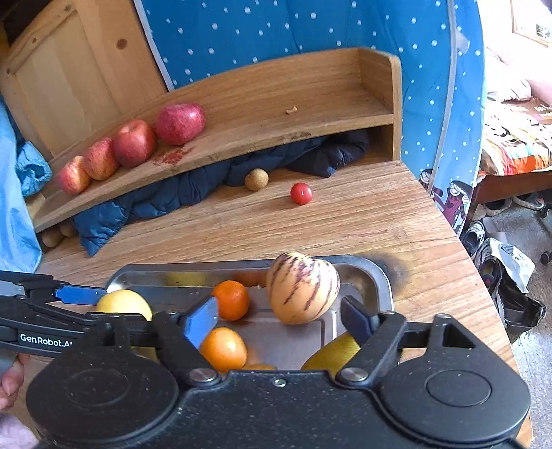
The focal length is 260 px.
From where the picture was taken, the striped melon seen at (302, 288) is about 7 inches away.
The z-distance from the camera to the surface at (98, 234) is 13 inches.
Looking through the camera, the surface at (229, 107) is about 13 inches away.
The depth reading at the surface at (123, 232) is 13 inches.
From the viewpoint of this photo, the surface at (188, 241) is 11 inches away.
